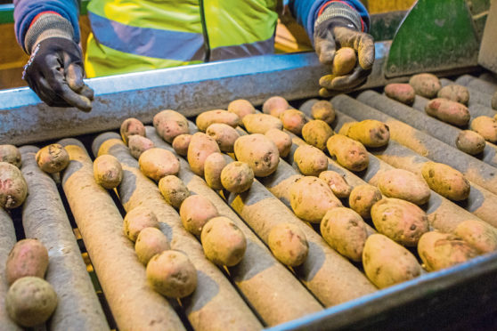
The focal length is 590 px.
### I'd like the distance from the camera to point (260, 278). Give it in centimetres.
85.1

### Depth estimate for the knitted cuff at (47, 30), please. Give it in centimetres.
116.0

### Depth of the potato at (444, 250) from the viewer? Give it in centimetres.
84.5

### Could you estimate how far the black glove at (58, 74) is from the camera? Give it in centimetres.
106.8

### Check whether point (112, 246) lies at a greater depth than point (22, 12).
no

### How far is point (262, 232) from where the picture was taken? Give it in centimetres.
94.5

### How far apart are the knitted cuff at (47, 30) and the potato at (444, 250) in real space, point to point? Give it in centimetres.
84.3

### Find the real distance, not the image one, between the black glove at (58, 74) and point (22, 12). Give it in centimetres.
23.3

